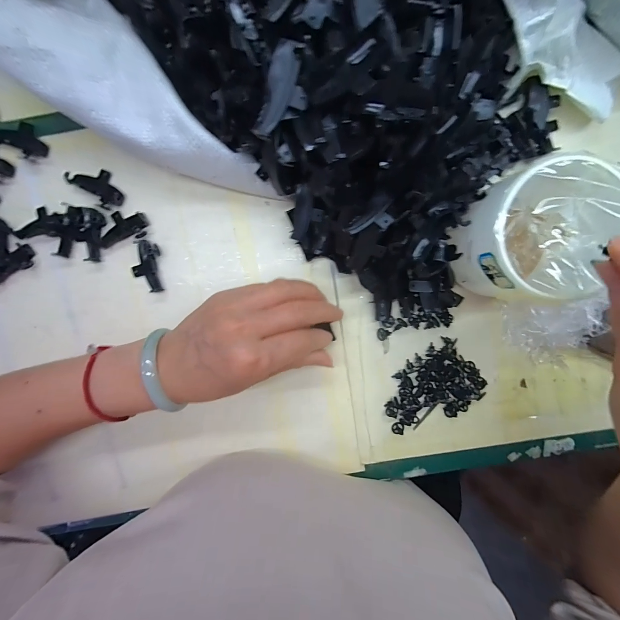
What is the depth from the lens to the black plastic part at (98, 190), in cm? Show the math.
Edges: (66, 172), (115, 207)
Actual span parallel to the image plane ≈ 4.7 cm
Span in the image = √((115 − 66)² + (207 − 172)²) = 60 px
Focal length ≈ 300 px
Depth = focal length × actual span ÷ span in the image = 300 × 4.7 ÷ 60 = 23.5 cm
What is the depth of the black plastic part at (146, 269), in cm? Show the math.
Edges: (146, 238), (151, 292)
Actual span parallel to the image plane ≈ 4.3 cm
Span in the image = √((151 − 146)² + (292 − 238)²) = 54 px
Depth = focal length × actual span ÷ span in the image = 300 × 4.3 ÷ 54 = 23.9 cm
